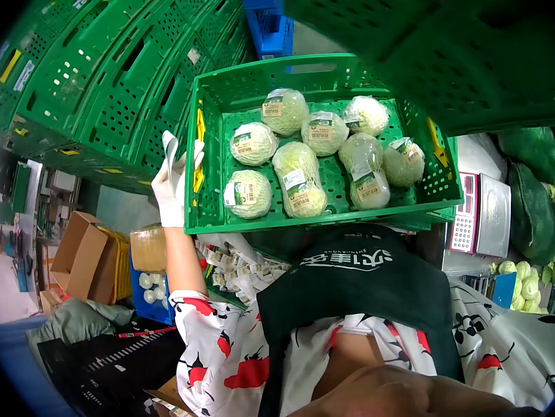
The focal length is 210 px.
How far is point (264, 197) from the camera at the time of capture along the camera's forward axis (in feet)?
1.704

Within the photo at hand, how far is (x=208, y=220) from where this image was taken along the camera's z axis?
521 mm

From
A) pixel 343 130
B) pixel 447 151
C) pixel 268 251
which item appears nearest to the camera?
pixel 447 151

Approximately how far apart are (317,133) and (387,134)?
26.3cm

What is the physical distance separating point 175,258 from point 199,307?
118 millimetres

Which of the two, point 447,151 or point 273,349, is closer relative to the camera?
point 273,349

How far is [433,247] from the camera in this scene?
1.134m

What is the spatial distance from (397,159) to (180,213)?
1.705 ft

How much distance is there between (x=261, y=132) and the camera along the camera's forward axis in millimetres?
509

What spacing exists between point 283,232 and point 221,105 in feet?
3.011

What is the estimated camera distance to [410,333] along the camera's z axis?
15.3 cm

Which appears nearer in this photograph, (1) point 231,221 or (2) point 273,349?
(2) point 273,349

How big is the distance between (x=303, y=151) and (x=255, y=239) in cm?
103.1

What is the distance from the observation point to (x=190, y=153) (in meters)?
0.426

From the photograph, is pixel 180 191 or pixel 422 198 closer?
pixel 180 191

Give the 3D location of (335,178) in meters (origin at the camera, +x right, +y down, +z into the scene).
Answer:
(0.165, -0.086, 0.586)

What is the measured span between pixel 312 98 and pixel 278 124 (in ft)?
0.593

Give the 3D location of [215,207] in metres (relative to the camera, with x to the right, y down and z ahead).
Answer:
(-0.171, -0.004, 0.575)

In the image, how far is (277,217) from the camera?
0.598 meters

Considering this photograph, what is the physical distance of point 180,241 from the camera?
0.407 meters

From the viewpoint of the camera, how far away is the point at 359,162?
480 millimetres

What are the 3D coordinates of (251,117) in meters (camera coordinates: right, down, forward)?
(-0.086, -0.290, 0.636)

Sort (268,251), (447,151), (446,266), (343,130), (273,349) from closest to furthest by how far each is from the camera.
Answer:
(273,349) → (447,151) → (343,130) → (446,266) → (268,251)
